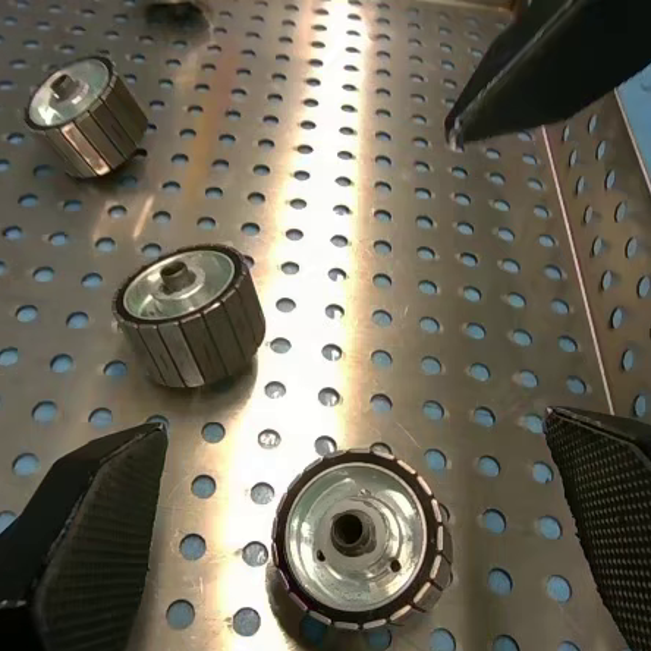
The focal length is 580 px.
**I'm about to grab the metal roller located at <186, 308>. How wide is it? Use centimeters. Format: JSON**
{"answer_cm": 3.2}

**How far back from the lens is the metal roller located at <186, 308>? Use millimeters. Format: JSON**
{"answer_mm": 135}

